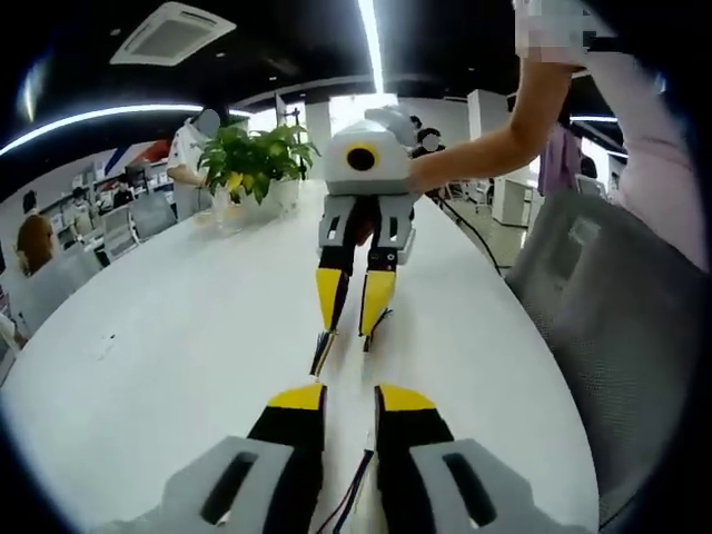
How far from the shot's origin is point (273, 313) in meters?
0.276

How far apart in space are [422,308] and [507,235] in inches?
134.32

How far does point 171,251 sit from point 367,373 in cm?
67.6

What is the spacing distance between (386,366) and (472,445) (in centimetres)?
15.0

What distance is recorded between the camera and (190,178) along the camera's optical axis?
40.01 inches

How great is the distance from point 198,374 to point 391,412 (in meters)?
0.206

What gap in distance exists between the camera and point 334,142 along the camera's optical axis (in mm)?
175

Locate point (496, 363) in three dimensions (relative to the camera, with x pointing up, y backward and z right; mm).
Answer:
(-81, -183, 137)

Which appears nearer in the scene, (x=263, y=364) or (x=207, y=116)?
(x=263, y=364)

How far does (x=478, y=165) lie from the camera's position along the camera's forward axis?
274 mm

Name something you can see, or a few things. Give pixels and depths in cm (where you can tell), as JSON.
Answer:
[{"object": "potted plant", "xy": [254, 161], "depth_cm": 56.0}, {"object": "grey chair", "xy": [601, 300]}, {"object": "white table", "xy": [167, 334], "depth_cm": 23.7}, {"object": "short cable", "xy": [323, 353]}]

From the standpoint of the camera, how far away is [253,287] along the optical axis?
0.334m

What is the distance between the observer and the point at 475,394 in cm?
15.9

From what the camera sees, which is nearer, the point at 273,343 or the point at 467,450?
the point at 467,450

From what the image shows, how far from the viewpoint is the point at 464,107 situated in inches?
167.02

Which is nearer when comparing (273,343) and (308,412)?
(308,412)

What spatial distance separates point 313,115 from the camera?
4.848m

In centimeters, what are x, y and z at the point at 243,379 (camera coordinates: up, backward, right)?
(-9.5, -18.6, -10.2)
